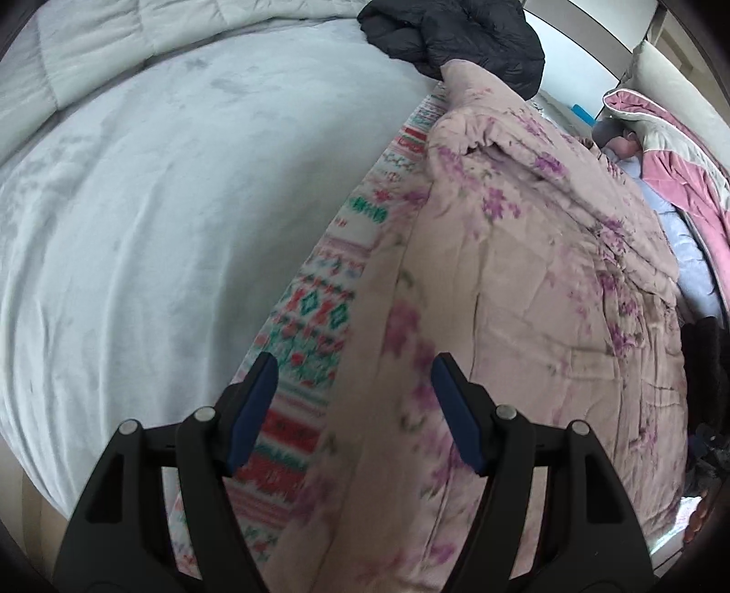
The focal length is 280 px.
Q: Estimate depth: the spot at pixel (332, 92). In centimeters, please.
A: ~29.3 centimetres
Q: I wonder if the grey bedspread at (159, 195) is further away from the camera than the spot at pixel (497, 499).
A: Yes
Q: I need to know: is the spot at pixel (299, 396) over 7.3 centimetres from the camera?
A: Yes
